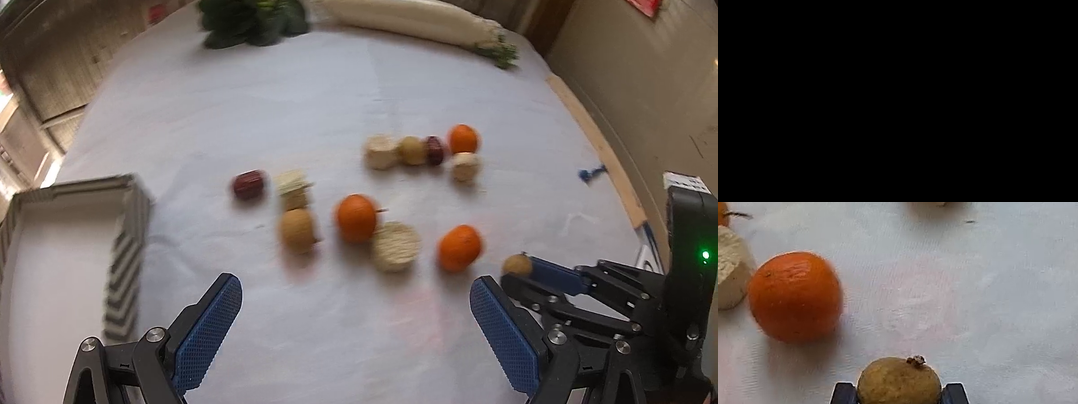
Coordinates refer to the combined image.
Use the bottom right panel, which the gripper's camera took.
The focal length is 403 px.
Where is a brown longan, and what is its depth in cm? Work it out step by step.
Location: (899, 395)
Endpoints: (857, 394), (941, 392)
Apparent size = sqrt((941 - 857)^2 + (394 - 392)^2) = 84 px
Physical size ≈ 2.5 cm
Distance = focal length * physical size / apparent size = 403 * 2.5 / 84 = 12.0 cm
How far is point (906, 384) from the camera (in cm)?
11.2
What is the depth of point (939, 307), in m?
0.149
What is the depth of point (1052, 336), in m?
0.136
